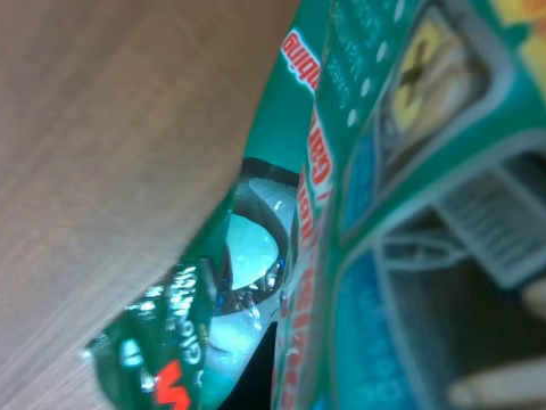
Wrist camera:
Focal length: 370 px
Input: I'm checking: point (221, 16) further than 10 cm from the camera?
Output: Yes.
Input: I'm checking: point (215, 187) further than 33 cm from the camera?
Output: No.
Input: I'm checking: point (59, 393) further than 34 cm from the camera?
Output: No.
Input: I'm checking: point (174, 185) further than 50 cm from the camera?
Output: No.
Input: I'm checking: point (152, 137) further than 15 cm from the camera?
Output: Yes.
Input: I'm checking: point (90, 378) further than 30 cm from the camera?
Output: No.
